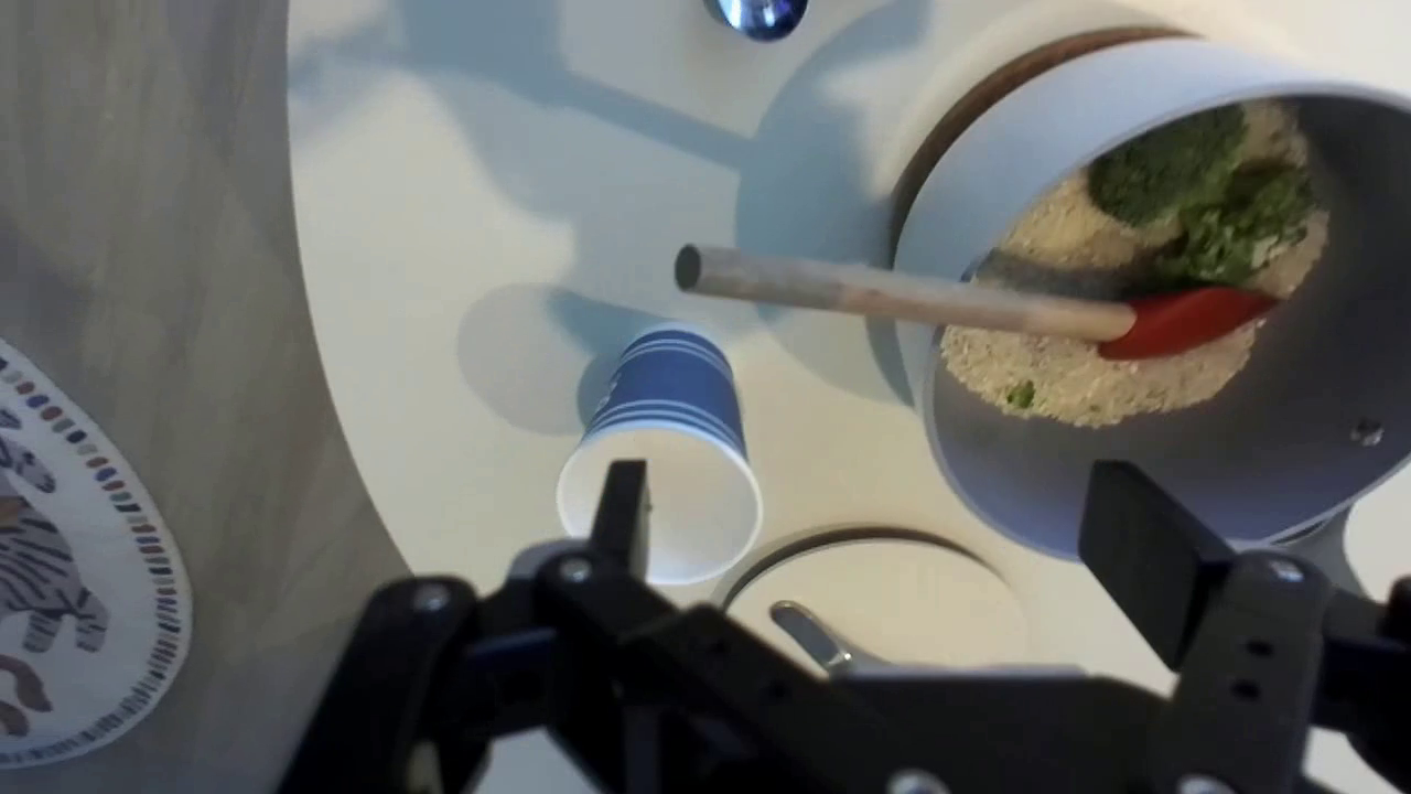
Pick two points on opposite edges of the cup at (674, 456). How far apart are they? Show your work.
Real span ≈ 8.1 cm
Opposite edges: (594, 414), (761, 502)
Span in the image = sqrt((761 - 594)^2 + (502 - 414)^2) = 189 px
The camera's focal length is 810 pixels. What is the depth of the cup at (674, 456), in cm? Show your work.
Depth = focal length * real span / span in the image = 810 * 8.1 / 189 = 34.7 cm
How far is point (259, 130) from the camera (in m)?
1.15
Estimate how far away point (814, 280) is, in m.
0.22
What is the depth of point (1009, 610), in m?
0.54
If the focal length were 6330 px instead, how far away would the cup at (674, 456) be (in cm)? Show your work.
Depth = focal length * real span / span in the image = 6330 * 8.1 / 189 = 271.3 cm
